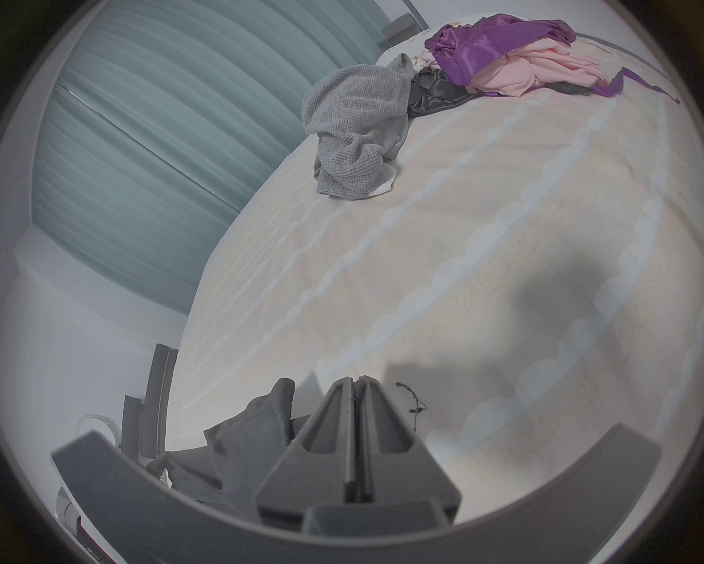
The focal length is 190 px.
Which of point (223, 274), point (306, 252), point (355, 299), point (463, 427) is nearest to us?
point (463, 427)

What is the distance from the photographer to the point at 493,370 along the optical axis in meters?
0.075

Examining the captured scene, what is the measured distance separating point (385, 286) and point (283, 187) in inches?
20.19

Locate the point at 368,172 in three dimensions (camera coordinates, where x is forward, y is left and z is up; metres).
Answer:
(0.167, -0.016, 0.105)

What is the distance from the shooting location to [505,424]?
60 mm

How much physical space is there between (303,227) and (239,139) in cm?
128.3

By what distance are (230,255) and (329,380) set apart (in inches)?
24.37

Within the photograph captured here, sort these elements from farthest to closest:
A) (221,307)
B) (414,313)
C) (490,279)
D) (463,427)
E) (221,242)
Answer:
(221,242) → (221,307) → (414,313) → (490,279) → (463,427)

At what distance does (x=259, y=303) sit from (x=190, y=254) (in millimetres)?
1883

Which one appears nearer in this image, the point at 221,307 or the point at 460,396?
the point at 460,396

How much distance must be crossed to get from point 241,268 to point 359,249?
350 millimetres

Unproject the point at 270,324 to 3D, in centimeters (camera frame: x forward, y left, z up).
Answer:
(21.4, 9.7, -4.9)

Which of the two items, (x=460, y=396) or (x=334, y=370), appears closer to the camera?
(x=460, y=396)

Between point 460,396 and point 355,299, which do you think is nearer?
point 460,396

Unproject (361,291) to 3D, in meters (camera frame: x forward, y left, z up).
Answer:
(0.149, -0.008, -0.007)

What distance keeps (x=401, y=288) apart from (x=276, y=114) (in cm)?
141.4

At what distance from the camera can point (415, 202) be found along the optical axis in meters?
0.153

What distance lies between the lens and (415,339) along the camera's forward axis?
4.23 inches

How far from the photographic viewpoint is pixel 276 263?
0.907ft

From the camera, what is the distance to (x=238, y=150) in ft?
3.288

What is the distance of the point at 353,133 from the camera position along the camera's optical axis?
0.172m

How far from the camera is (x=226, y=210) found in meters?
1.277

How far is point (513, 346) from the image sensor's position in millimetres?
74
